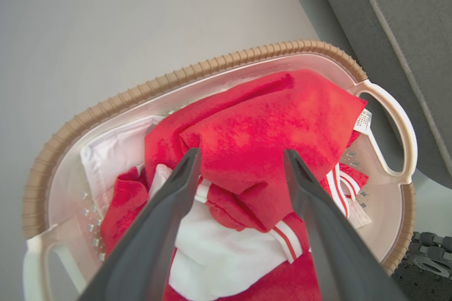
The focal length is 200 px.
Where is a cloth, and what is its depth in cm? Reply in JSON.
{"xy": [285, 111], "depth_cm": 15.7}
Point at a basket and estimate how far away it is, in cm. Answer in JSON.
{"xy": [60, 215], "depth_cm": 12.4}
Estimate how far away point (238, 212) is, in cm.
15.4
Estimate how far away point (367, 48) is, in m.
0.33
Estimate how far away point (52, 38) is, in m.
0.25
